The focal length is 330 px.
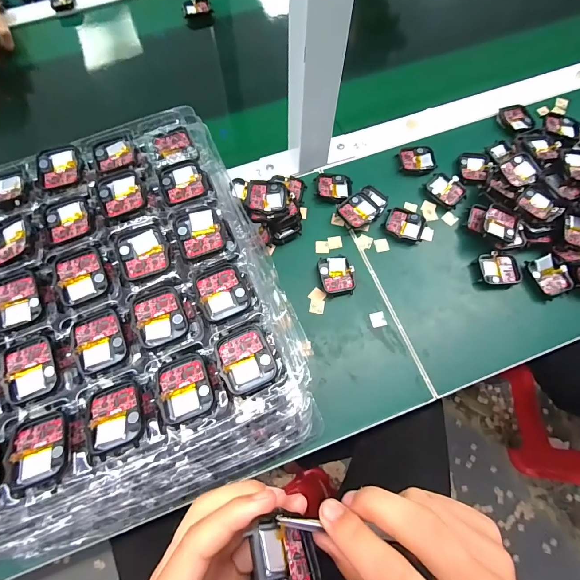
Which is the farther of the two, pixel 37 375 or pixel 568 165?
pixel 568 165

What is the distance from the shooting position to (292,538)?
18.1cm

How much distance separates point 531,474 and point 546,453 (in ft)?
0.41

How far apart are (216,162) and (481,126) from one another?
0.37 m

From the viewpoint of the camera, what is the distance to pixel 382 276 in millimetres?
377

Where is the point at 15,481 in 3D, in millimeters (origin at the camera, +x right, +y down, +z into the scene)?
(-177, 123, 207)

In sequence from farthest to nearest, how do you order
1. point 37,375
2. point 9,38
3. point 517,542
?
point 517,542 → point 9,38 → point 37,375

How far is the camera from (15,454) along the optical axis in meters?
0.21

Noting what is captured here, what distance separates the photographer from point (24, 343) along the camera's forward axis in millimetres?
241

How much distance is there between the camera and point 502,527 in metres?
0.93

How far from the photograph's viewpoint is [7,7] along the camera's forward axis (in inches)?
21.02

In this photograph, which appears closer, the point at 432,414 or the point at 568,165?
the point at 568,165

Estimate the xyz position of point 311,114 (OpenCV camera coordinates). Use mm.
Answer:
(22, -182, 341)

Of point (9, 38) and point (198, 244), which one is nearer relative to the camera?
point (198, 244)

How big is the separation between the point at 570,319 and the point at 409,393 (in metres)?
0.20

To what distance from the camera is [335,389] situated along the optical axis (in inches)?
13.10

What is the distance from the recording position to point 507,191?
0.38 meters

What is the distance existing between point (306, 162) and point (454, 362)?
28.1 centimetres

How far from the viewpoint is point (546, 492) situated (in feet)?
3.19

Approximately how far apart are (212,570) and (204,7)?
0.72 metres

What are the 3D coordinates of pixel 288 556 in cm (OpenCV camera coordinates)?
(-0.1, 13.9, 17.2)

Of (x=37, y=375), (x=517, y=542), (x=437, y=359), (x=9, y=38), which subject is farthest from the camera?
(x=517, y=542)

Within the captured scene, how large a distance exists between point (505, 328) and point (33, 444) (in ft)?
1.42
